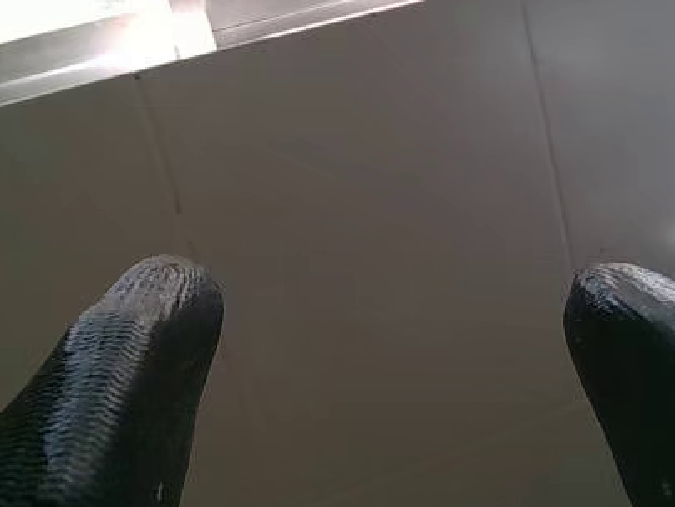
<question>Give an estimate of the distance between the spot at (363, 233) and the spot at pixel (356, 116). Use m. Answer in JSON.</question>
<answer>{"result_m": 0.06}</answer>
<question>If I drew a straight line from the spot at pixel (208, 281) to the spot at pixel (67, 352), how long would it be? Use m. Answer in JSON.</question>
<answer>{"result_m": 0.03}</answer>
<question>Find the distance between the spot at (363, 233) and the camera. Use m. Answer in JSON.</question>
<answer>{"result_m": 0.34}</answer>
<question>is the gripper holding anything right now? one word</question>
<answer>No</answer>
<question>In this image, which is closer: the spot at pixel (208, 281) or the spot at pixel (258, 218)? Answer in JSON.</question>
<answer>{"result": "spot at pixel (208, 281)"}</answer>
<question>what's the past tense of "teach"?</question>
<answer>taught</answer>
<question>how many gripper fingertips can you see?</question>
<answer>two</answer>
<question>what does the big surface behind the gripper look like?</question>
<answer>smooth, dull grey-brown with thin seams</answer>
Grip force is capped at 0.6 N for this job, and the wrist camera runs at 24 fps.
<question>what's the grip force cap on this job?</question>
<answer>The grip force is capped at 0.6 N.</answer>
